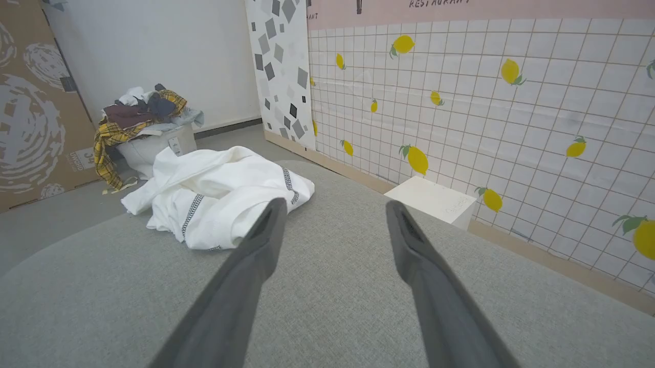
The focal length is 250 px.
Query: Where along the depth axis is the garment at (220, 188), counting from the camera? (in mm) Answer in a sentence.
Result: I'd estimate 328 mm.
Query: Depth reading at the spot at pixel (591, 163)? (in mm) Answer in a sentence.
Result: It's 541 mm away.
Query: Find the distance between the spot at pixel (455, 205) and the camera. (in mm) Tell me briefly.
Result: Roughly 743 mm.
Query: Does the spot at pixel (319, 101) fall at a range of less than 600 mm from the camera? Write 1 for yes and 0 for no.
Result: 0
